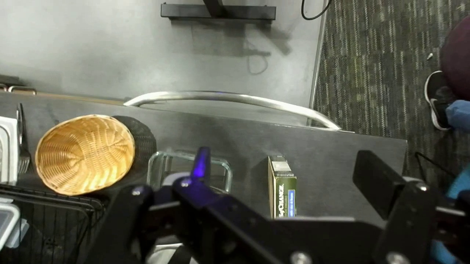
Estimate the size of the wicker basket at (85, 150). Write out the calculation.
Actual span ≈ 22.7 cm
Edge pixels: (36, 168), (133, 140)
Span in the image = √((133 − 36)² + (168 − 140)²) = 101 px
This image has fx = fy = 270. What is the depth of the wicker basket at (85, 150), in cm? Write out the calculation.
Distance from the camera = focal length × actual span / span in the image = 270 × 22.7 / 101 = 60.7 cm
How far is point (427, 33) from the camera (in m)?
1.40
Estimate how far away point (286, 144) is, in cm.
59.8
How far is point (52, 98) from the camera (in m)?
0.63
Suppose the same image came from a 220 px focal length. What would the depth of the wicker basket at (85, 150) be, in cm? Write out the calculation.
Distance from the camera = focal length × actual span / span in the image = 220 × 22.7 / 101 = 49.4 cm
